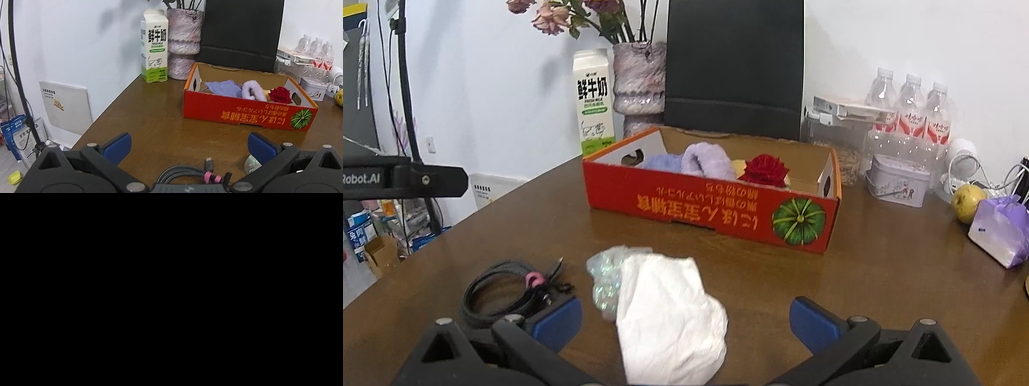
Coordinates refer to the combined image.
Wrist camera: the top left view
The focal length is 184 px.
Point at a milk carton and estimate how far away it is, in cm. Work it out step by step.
Pixel: (154, 50)
Edge pixels: (154, 10), (154, 82)
Apparent size = 82 - 10 = 72 px
True size ≈ 23.1 cm
Distance from the camera = focal length * true size / apparent size = 184 * 23.1 / 72 = 59.0 cm
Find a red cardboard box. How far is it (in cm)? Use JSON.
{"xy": [249, 114], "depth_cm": 38.6}
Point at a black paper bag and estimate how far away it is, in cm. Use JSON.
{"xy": [242, 33], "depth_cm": 54.5}
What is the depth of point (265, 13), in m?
0.505
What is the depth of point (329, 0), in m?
0.529
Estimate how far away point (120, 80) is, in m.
0.784
